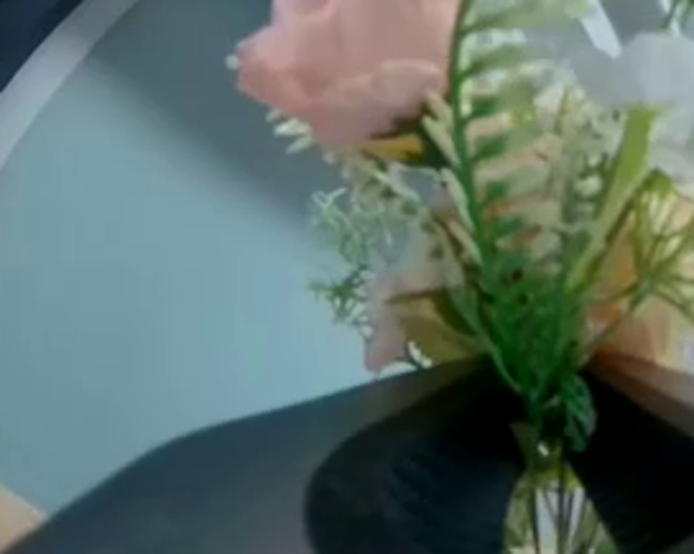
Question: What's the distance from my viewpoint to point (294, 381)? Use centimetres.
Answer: Roughly 103 centimetres from the viewpoint.

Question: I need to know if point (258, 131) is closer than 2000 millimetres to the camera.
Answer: yes

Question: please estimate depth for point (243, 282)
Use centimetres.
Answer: About 95 centimetres.

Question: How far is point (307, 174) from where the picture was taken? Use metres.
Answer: Maybe 0.97 metres.

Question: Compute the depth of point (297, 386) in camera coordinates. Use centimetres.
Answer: The depth is 104 centimetres.

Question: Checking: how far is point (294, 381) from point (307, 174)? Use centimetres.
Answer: Straight line: 50 centimetres.

